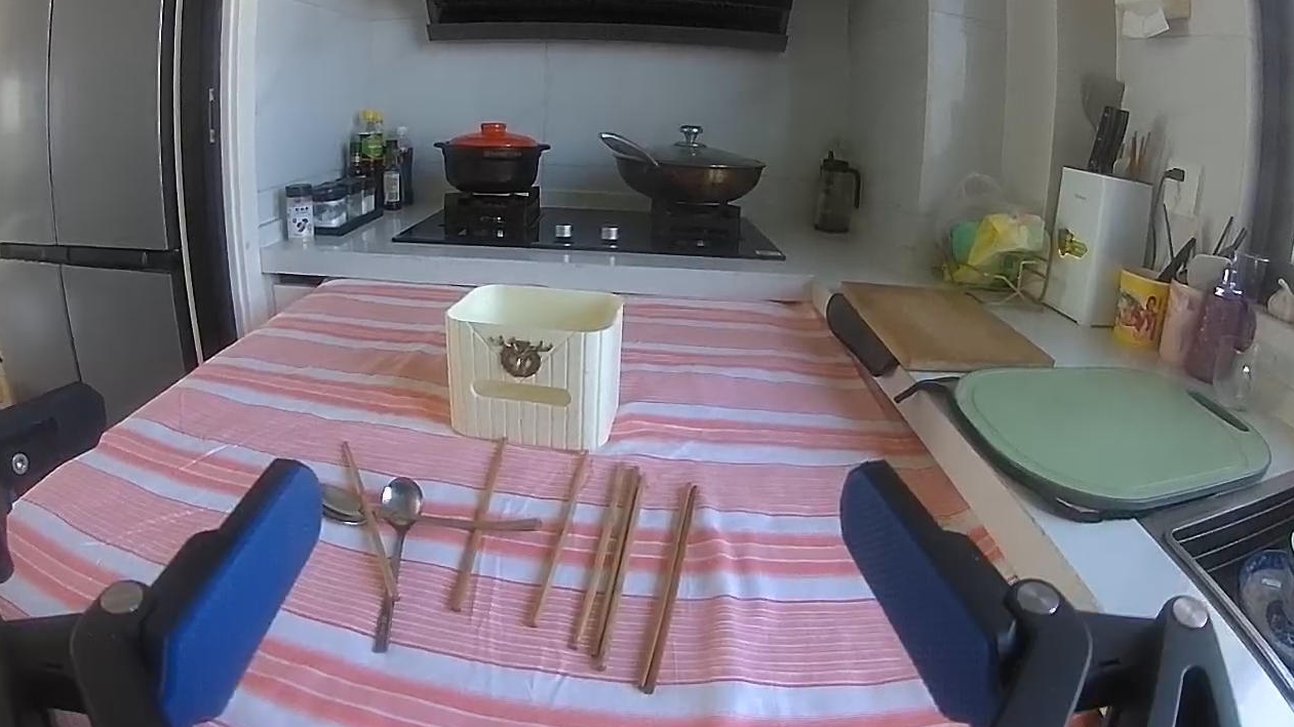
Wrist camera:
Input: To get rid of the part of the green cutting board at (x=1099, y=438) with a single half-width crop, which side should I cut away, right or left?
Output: right
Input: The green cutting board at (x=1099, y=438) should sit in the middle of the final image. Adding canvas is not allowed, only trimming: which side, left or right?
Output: left
